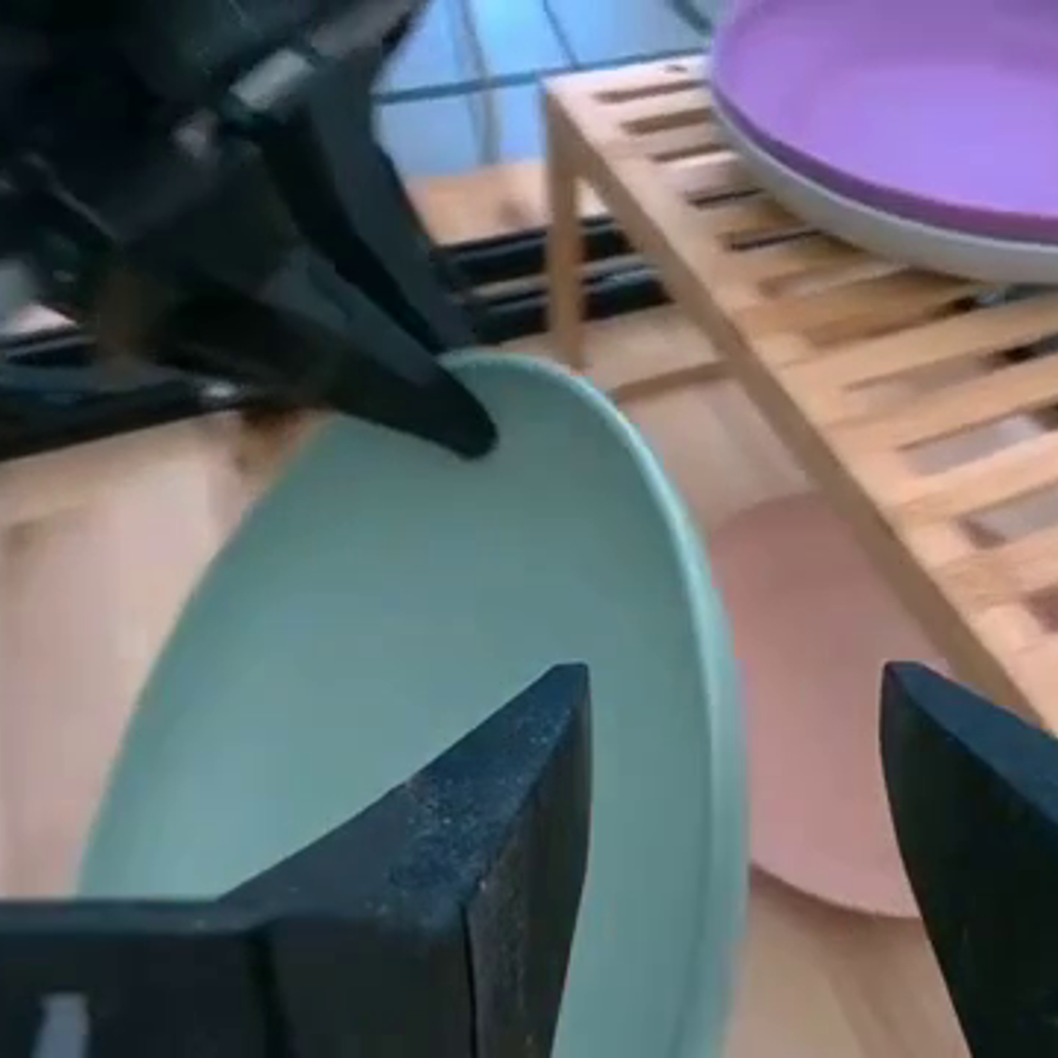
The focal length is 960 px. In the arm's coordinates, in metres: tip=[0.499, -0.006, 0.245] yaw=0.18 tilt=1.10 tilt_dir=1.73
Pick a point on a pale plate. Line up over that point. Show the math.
Pale plate: pixel (985, 251)
Going straight down, the gripper lands at: (731, 799)
Error right in the image ~ 0.087 m
Error up in the image ~ 0.187 m
Image right, in the arm's axes = (cos(yaw), sin(yaw)) = (cos(0.18), sin(0.18)) = (0.984, 0.179)
Image up, in the arm's axes = (-sin(yaw), cos(yaw)) = (-0.179, 0.984)
Move = error right * image right + error up * image up = 0.087 * (0.984, 0.179) + 0.187 * (-0.179, 0.984) = (0.052, 0.200) m
Goal = tip + move = (0.499, -0.006) + (0.052, 0.200) = (0.551, 0.194) m
Length of the move = sqrt(0.052**2 + 0.200**2) = 0.207 m
Lined up already (within 0.02 m)? 0.207 >= 0.02, so no
